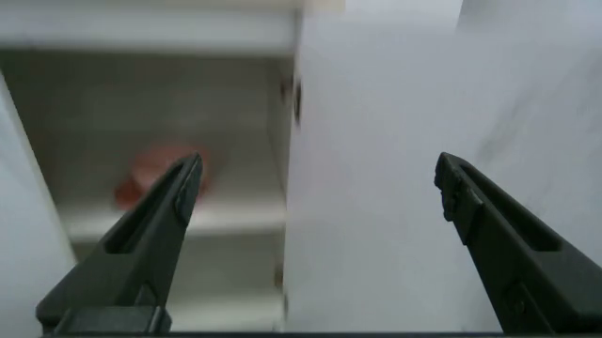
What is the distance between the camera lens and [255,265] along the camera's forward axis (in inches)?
30.62

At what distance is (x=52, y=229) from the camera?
45.9 cm

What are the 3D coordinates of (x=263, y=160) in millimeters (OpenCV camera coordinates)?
(-82, -27, 699)

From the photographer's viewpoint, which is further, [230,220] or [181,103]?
[181,103]

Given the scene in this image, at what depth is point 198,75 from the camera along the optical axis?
2.677 ft

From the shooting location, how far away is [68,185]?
0.585 m

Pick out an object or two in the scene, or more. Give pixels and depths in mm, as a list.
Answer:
- bowl (152, 163): 581 mm

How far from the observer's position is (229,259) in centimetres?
78.9

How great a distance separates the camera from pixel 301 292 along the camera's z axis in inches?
20.19

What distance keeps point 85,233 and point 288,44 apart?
1.407 feet

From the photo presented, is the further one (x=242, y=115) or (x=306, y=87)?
(x=242, y=115)

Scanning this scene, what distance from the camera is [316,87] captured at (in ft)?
1.107

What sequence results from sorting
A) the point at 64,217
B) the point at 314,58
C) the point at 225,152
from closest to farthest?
the point at 314,58
the point at 64,217
the point at 225,152

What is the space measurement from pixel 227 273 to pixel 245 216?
11.51 inches

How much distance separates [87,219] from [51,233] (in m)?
0.056

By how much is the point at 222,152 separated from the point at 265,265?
30.3 centimetres

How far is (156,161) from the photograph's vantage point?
59.2 cm

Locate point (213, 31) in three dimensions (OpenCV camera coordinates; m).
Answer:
(-0.105, -0.170, 0.366)
